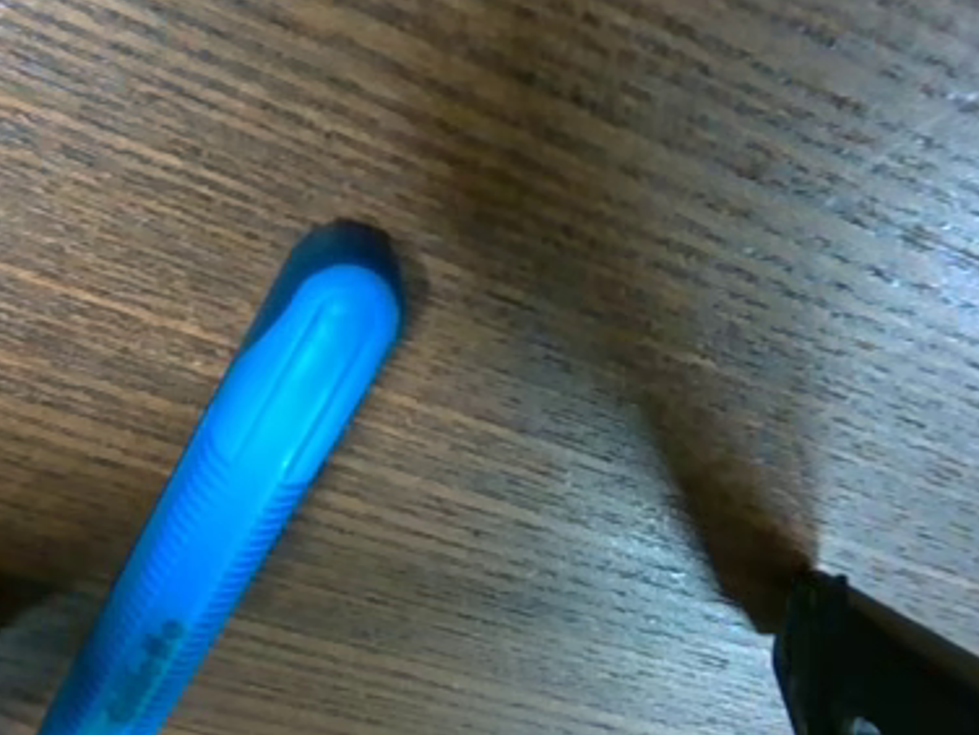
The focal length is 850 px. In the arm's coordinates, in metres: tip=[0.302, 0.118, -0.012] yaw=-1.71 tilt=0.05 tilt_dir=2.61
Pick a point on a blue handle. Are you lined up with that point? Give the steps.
Blue handle: at (303, 371)
Going straight down, the gripper lands at: (367, 604)
Error right in the image ≈ -0.005 m
Error up in the image ≈ 0.039 m
Image right, in the arm's axes = (cos(yaw), sin(yaw)) = (cos(-1.71), sin(-1.71)) = (-0.139, -0.990)
Image up, in the arm's axes = (-sin(yaw), cos(yaw)) = (0.990, -0.139)
Move = error right × image right + error up × image up = -0.005 × (-0.139, -0.990) + 0.039 × (0.990, -0.139) = (0.039, 0.000) m
Goal = tip + move = (0.302, 0.118) + (0.039, 0.000) = (0.341, 0.118) m
Distance to move = √(0.039² + 0.000²) = 0.039 m
Lined up (within 0.02 m)? 0.039 ≥ 0.02, so no
